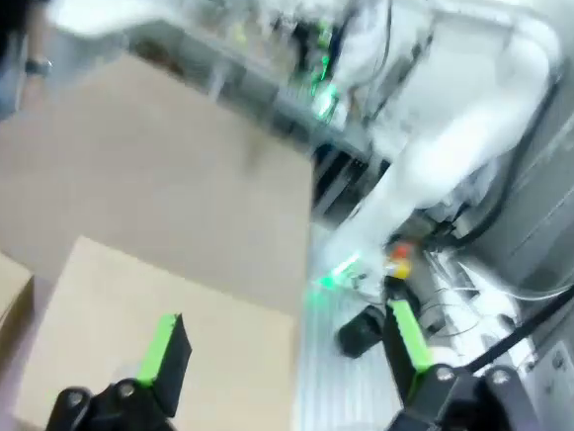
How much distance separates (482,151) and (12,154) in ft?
2.862

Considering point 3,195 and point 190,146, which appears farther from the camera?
point 190,146

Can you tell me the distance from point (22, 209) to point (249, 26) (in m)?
2.021

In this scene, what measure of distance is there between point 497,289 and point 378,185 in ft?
2.895

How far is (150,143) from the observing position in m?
0.625

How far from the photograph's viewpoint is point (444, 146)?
2.245 feet

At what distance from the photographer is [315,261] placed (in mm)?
900

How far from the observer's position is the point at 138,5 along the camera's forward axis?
1255mm

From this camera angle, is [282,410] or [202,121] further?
[202,121]

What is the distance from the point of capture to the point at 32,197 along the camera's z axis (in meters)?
0.397

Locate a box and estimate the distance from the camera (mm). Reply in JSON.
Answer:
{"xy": [113, 304], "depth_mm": 298}

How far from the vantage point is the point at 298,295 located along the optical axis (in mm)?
572

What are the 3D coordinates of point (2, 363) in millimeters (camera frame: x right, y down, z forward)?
(-276, 143, 247)

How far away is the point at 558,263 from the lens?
158.9 centimetres

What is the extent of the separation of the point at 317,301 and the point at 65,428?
76.9 centimetres

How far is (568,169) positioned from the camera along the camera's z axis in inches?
67.23

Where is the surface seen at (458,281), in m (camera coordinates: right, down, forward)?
(0.573, 0.217, 1.088)

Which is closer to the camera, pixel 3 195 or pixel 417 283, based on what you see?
pixel 3 195
